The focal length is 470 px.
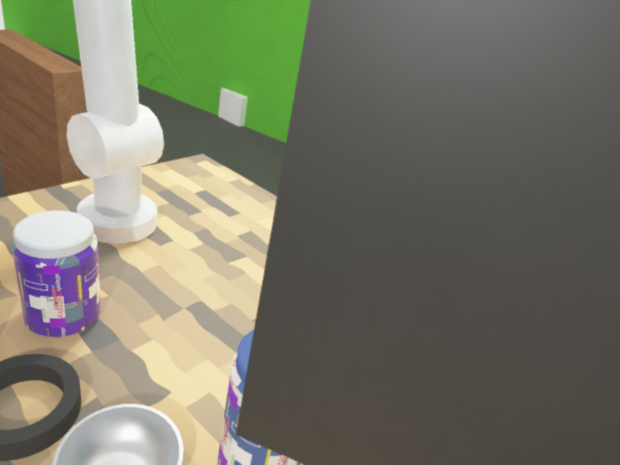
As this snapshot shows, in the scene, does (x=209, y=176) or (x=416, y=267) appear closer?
(x=416, y=267)

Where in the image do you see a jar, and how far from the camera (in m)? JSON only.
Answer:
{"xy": [57, 272], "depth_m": 0.485}

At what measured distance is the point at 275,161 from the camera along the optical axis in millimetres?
2855

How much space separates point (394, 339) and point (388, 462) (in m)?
0.099

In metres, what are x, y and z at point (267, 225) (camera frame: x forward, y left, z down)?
(0.842, 0.077, -0.013)

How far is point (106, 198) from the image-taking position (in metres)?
0.691

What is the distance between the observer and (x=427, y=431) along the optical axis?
281 mm

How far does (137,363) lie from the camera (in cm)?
52.7

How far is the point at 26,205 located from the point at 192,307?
1.192ft

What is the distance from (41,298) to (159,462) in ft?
0.717

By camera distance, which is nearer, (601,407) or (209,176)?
(601,407)

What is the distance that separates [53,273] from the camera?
483 millimetres

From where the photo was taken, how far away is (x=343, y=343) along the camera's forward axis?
0.887ft

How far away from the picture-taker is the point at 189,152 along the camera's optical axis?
8.973ft

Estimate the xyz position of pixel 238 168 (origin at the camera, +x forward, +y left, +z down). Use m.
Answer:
(2.675, 0.410, -0.368)

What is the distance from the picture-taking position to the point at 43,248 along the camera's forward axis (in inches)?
18.49
